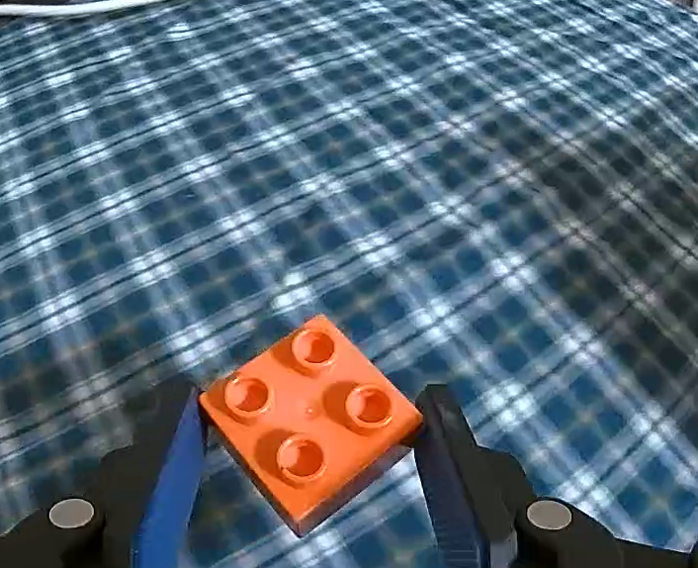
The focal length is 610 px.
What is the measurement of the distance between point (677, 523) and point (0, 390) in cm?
22.8

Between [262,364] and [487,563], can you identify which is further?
[262,364]

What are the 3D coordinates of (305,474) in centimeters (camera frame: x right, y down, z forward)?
(-0.7, 3.3, 10.1)

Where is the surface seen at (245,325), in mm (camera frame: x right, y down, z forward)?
(-35, 14, 205)

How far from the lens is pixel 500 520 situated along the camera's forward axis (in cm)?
7.7

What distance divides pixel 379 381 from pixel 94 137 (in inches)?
8.50

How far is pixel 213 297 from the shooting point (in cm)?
21.2

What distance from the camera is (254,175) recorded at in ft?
0.824

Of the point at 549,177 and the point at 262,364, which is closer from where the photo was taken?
the point at 262,364

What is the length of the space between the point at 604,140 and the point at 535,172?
5.0 cm

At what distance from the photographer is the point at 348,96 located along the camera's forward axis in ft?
0.946

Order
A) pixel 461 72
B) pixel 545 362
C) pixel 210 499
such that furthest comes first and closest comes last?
pixel 461 72
pixel 545 362
pixel 210 499

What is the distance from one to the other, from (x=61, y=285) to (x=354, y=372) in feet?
0.481

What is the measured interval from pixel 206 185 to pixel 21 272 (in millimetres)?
85

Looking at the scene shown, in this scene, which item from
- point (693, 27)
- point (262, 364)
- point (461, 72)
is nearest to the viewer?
point (262, 364)

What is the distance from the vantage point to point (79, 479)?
166 millimetres

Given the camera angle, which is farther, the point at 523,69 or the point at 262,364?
the point at 523,69

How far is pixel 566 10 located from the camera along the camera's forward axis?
365 mm

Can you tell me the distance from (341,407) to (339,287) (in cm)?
11.0

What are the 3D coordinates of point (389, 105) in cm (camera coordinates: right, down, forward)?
(2.0, -8.6, 28.6)

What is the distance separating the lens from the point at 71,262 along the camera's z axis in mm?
219

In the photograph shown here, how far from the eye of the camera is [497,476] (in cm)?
8.7

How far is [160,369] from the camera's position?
193mm
